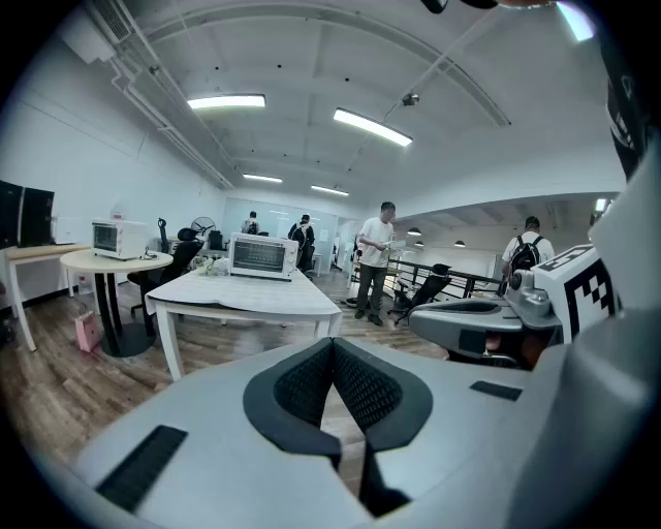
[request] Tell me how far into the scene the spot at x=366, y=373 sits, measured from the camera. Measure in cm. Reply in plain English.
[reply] Measured from the camera, the spot at x=366, y=373 is 7 cm away.
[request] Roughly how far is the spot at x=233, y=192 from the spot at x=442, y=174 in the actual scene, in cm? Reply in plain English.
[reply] Going straight from the spot at x=233, y=192 to the spot at x=442, y=174 covers 678 cm.
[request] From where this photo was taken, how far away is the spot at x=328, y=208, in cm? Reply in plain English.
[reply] Measured from the camera, the spot at x=328, y=208 is 605 cm away.
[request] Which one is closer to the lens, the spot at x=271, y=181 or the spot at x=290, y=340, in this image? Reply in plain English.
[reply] Checking the spot at x=271, y=181 against the spot at x=290, y=340, the one with less depth is the spot at x=290, y=340.
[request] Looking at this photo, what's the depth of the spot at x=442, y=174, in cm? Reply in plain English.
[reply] The distance from the camera to the spot at x=442, y=174 comes out to 296 cm.
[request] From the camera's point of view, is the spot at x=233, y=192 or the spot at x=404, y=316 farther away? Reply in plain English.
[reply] In this photo, of the spot at x=404, y=316 and the spot at x=233, y=192, the more distant one is the spot at x=233, y=192.
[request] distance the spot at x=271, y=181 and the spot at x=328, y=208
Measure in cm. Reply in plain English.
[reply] The distance separating the spot at x=271, y=181 and the spot at x=328, y=208 is roughly 252 cm.
